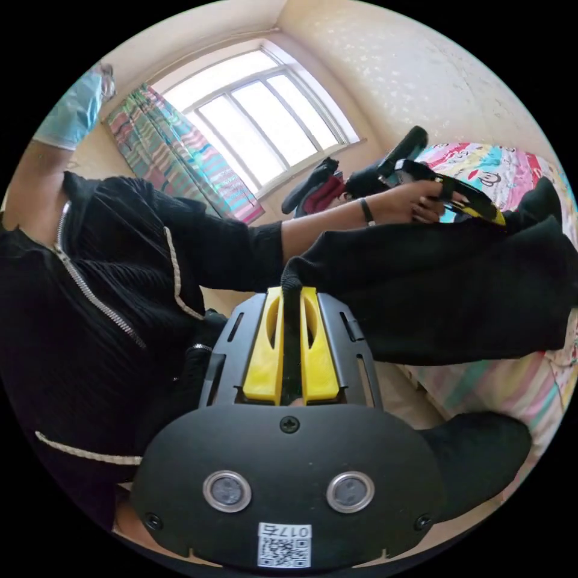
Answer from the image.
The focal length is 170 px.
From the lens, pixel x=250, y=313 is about 92 mm away.
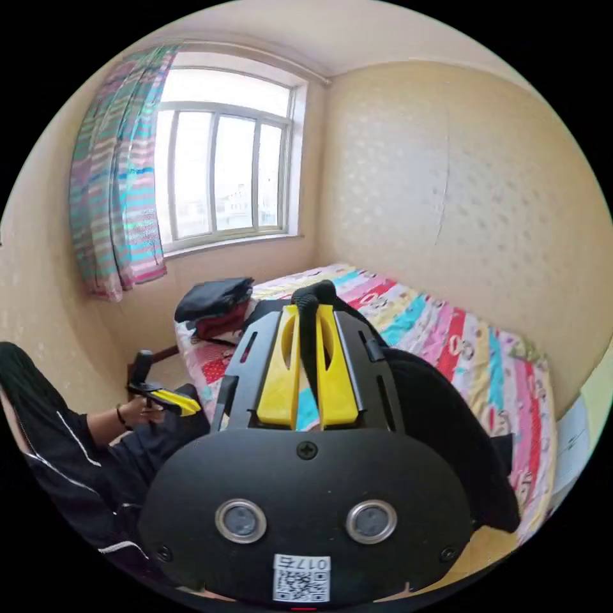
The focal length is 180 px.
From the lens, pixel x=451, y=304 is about 1378 mm away.
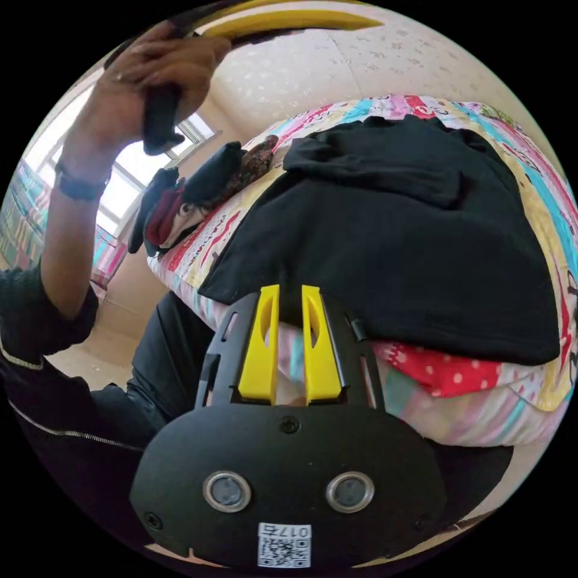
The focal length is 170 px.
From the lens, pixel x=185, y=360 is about 408 mm away.
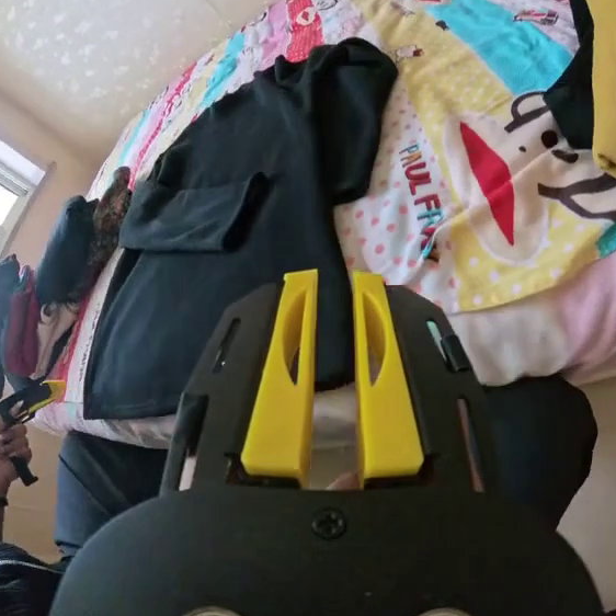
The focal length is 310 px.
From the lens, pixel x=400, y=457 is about 62 mm away.
